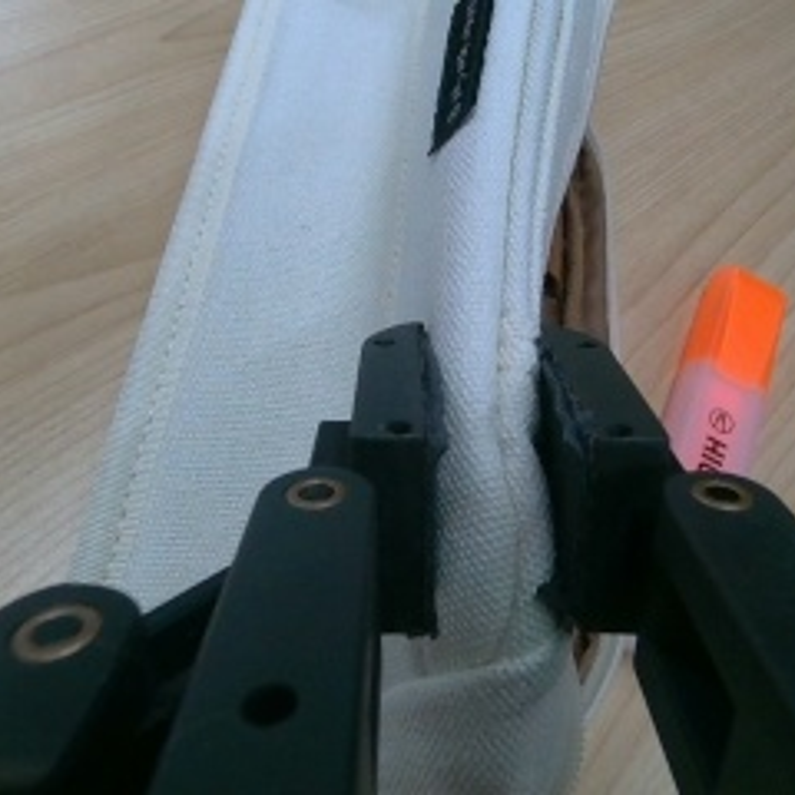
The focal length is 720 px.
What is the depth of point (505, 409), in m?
0.100
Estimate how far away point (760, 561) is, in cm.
6.5
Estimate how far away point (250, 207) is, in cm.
19.6
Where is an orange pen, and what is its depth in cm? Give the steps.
Position in the image: (713, 412)
Edges: (679, 360), (769, 380)
Apparent span = √((769 − 679)² + (380 − 360)²) = 92 px
True span ≈ 2.5 cm
Distance = focal length × true span ÷ apparent span = 720 × 2.5 ÷ 92 = 19.6 cm
